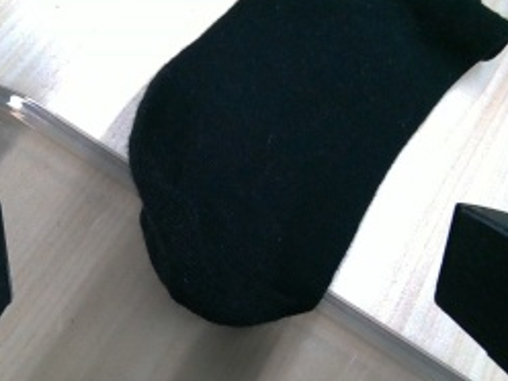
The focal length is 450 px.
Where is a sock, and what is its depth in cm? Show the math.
Position in the image: (283, 109)
Edges: (196, 40), (382, 175)
Apparent size = √((382 - 196)² + (175 - 40)²) = 230 px
Real size ≈ 8.1 cm
Depth = focal length × real size / apparent size = 450 × 8.1 / 230 = 15.8 cm
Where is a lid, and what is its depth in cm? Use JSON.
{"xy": [107, 377], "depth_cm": 12.6}
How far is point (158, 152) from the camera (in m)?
0.144
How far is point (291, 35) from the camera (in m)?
0.164
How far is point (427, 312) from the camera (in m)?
0.148
